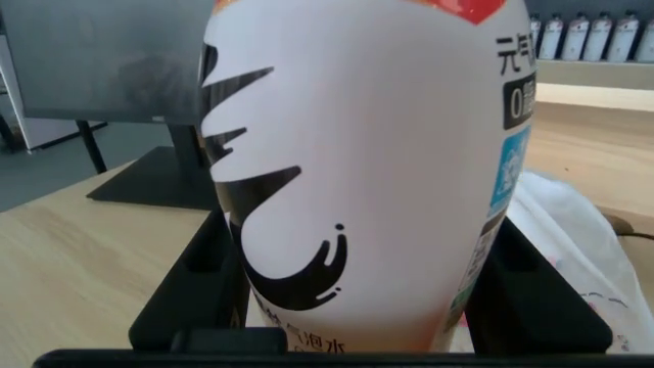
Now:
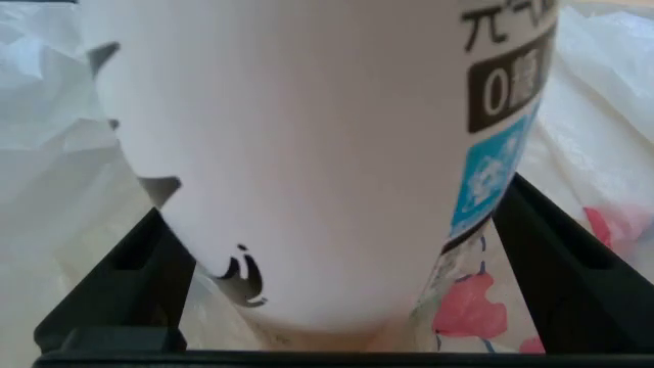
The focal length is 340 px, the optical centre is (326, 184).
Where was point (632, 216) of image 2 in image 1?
[548, 260]
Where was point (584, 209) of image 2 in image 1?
hidden
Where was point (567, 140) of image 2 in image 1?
[517, 222]
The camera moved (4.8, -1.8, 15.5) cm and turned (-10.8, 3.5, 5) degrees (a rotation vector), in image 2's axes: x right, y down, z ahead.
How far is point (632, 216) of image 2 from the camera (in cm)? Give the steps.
Match in image 1: (548, 260)
Lens distortion: small
Corrected for the turn = (548, 260) rotated by (10.8, -3.5, -5) degrees = (519, 176)
Disparity in x = 519 - 632 = -113 px
Pixels from centre = 519 - 326 = 193 px
Depth = (focal length · move right - pixels from centre · move ahead) / disparity = (340 · 4.8 - 193 · 15.5) / (-113) = (1632 - 2991.5) / (-113) = -1359.5 / (-113) = 12.0 cm
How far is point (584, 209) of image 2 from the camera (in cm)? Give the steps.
Match in image 1: hidden, so can't triangulate
Depth by eye ≈ 13.0 cm
